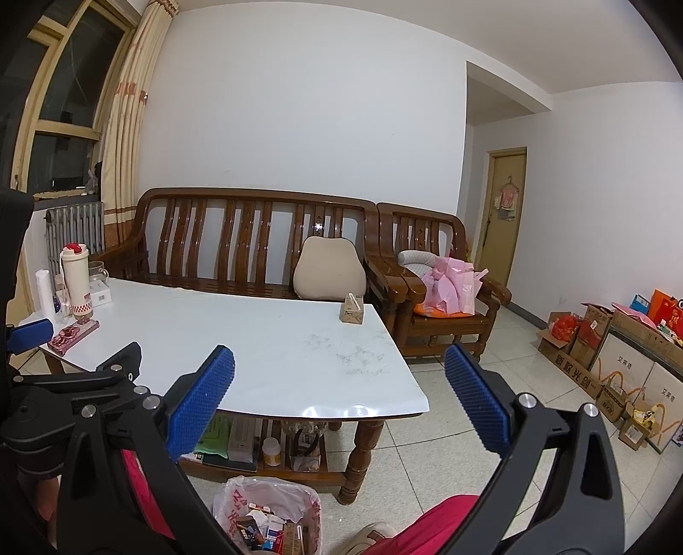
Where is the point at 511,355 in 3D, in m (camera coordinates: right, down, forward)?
(1.235, 0.598, 1.565)

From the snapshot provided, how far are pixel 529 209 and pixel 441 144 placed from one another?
4.938ft

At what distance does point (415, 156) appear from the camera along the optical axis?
1.69 metres

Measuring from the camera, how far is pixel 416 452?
807 millimetres

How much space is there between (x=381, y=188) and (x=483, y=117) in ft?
8.40

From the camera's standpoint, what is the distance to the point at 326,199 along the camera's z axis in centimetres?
163.3

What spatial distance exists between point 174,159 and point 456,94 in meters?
2.16

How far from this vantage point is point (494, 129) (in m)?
2.79

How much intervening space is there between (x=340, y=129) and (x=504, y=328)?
214.3 centimetres

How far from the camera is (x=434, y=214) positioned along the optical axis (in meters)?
1.78

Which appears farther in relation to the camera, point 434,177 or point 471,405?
point 434,177

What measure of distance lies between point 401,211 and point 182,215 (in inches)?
58.28

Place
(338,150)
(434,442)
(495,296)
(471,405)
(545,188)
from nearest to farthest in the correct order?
(471,405)
(434,442)
(495,296)
(338,150)
(545,188)

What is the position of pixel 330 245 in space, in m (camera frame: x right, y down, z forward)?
(-0.069, -0.169, 1.566)

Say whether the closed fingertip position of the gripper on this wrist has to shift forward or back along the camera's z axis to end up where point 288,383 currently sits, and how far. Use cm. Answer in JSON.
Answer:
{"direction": "forward", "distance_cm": 30.9}

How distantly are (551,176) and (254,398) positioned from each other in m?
3.03

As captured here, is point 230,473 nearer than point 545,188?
Yes

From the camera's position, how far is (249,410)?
0.36 m

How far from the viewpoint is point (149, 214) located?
146.5 centimetres

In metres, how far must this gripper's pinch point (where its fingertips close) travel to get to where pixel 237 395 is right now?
0.35

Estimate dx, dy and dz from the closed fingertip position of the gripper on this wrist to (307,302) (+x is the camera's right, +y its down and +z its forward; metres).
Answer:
(-0.110, 0.053, 0.689)

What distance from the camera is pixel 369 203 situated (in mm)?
1665

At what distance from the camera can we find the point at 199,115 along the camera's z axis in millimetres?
1367

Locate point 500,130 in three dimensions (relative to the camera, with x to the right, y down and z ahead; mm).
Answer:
(2118, -1914, 2659)

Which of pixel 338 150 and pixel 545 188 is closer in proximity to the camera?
pixel 338 150

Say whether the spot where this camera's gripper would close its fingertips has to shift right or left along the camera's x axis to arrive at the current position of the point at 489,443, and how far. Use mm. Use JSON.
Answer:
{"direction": "right", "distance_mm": 55}

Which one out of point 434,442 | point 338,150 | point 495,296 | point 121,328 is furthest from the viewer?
point 338,150
